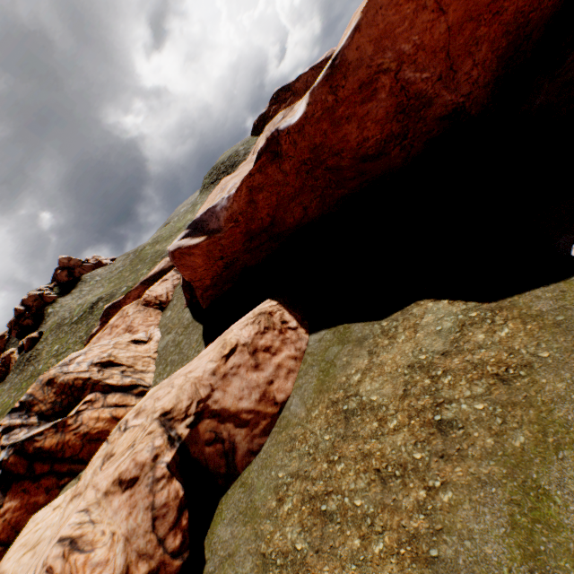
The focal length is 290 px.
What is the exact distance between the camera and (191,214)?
56062 millimetres

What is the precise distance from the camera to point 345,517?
8000 mm

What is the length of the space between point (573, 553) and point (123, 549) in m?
11.5

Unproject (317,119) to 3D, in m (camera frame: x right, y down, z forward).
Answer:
(1.51, -8.42, 14.45)

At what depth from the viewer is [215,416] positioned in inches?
472

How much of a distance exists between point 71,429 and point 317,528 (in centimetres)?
1725

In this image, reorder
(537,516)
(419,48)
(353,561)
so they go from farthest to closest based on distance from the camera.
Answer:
(419,48) > (353,561) > (537,516)

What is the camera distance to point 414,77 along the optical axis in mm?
13555

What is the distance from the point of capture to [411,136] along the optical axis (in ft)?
52.1

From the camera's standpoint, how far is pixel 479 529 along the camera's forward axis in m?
6.27

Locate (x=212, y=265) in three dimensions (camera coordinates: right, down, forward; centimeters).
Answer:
(-560, -164, 2145)

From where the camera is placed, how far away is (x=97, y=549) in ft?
30.0

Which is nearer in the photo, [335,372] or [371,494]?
[371,494]

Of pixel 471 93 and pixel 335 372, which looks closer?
pixel 335 372

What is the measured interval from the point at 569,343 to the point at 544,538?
4.43 m

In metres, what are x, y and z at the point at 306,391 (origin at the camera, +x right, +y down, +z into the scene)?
(0.80, 4.32, 11.88)

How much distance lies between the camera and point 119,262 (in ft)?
212

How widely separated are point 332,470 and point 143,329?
83.2ft

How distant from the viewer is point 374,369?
10.5m

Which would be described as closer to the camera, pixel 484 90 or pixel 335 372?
pixel 335 372

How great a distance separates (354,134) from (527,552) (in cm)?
1628

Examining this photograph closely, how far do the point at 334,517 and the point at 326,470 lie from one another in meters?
1.26

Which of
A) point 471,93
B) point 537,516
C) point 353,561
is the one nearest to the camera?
point 537,516
